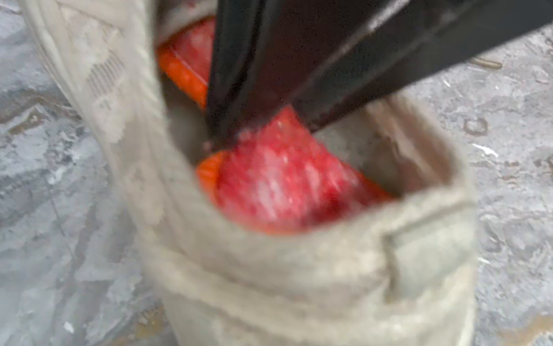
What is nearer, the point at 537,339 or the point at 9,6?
the point at 537,339

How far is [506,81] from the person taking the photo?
0.624 feet

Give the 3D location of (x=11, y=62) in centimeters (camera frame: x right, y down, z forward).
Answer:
(-10.9, -4.4, 19.2)

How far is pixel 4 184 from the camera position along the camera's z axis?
163mm

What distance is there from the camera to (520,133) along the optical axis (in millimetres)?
173

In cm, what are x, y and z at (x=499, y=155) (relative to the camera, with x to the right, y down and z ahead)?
(10.5, -0.8, 16.7)

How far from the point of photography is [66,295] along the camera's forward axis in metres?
0.14

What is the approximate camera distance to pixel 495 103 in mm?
182

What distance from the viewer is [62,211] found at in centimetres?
15.7

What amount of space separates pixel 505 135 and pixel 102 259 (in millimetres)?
176

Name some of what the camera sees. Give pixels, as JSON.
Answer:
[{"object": "shoe", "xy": [310, 303]}]

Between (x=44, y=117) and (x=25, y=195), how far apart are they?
3.3 centimetres

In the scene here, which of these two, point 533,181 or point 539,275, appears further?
point 533,181

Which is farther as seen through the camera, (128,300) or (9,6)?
(9,6)

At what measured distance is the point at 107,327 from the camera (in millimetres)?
136

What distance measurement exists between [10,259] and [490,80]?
8.51 inches

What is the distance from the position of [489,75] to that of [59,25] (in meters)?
0.19

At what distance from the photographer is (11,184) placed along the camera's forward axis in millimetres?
163
